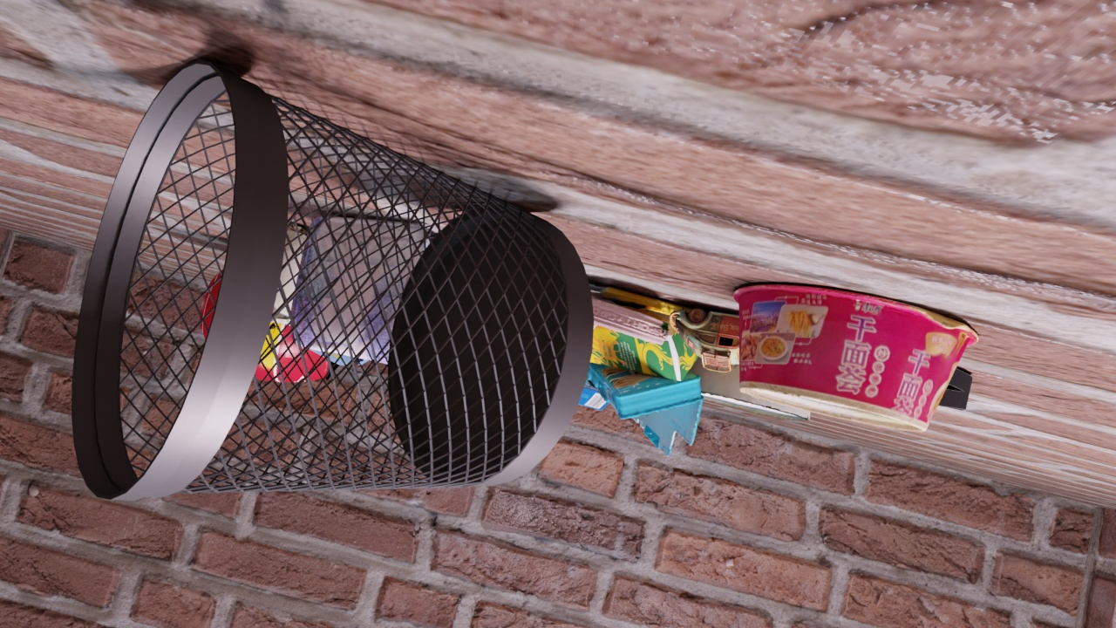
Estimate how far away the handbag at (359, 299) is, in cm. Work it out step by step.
Edges: (383, 219), (333, 361)
True size ~ 13.9 cm
Size in the image = sqrt((383 - 333)**2 + (361 - 219)**2) = 151 px
Focal length ~ 800 px
Distance from the camera = focal length * true size / size in the image = 800 * 13.9 / 151 = 73.6 cm
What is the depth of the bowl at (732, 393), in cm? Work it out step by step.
Edges: (700, 378), (809, 413)
True size ~ 13.2 cm
Size in the image = sqrt((809 - 700)**2 + (413 - 378)**2) = 114 px
Distance from the camera = focal length * true size / size in the image = 800 * 13.2 / 114 = 92.6 cm
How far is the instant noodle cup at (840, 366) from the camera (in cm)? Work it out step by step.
Edges: (735, 290), (974, 343)
True size ~ 18.7 cm
Size in the image = sqrt((974 - 735)**2 + (343 - 290)**2) = 245 px
Distance from the camera = focal length * true size / size in the image = 800 * 18.7 / 245 = 61.1 cm
